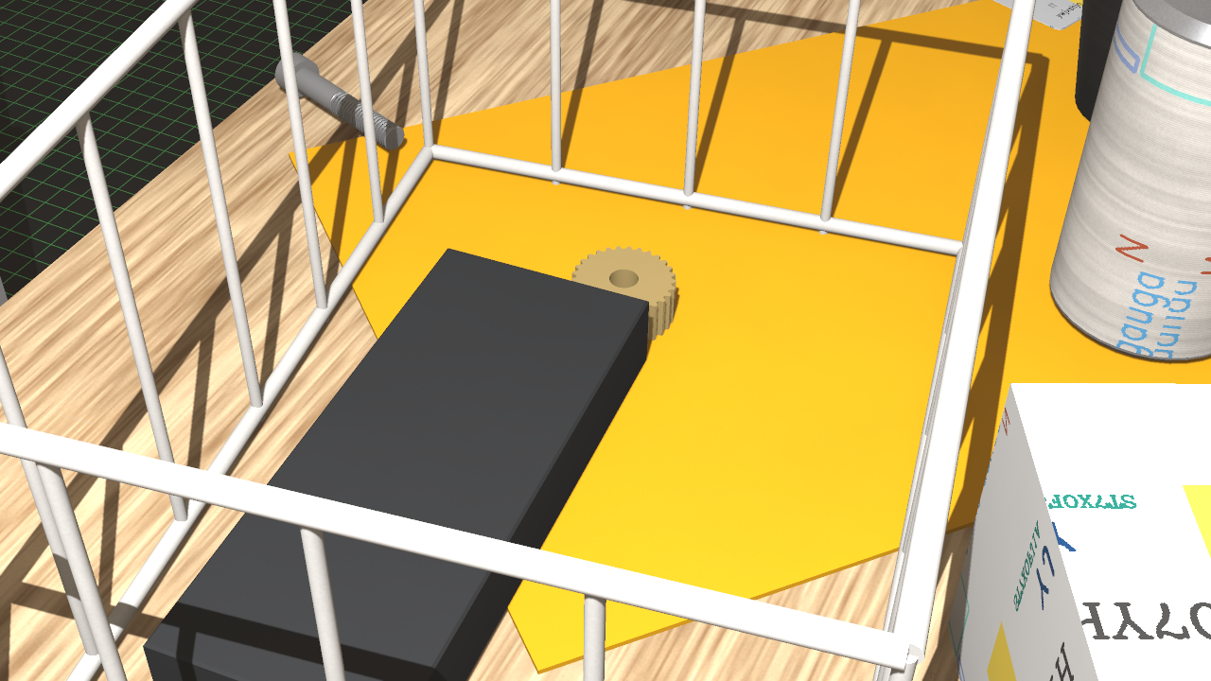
Prompt: Estimate the distance that separates point (422, 620) and the bolt @ (339, 101). I need it in inches.
Response: Around 10.6 in.

Prompt: Which is more close to camera, point (457, 474) or the bolt @ (339, 101)?
Response: Point (457, 474).

Prompt: If I'm looking through this camera, how far away is point (380, 168)? I need it in inches.
Response: Around 23.1 in.

Prompt: Guess how far point (519, 420) is from the lens. I need it in inches.
Response: Around 17.7 in.

Prompt: Work out how far point (538, 421) is from the camera's viewpoint. I need it in inches.
Response: Around 17.7 in.

Prompt: How far apart, point to point, are point (519, 420) and point (457, 474)? I need it in inches.
Response: Around 1.1 in.

Prompt: How far is point (380, 168) from point (434, 571)? I need it in inches.
Response: Around 8.8 in.

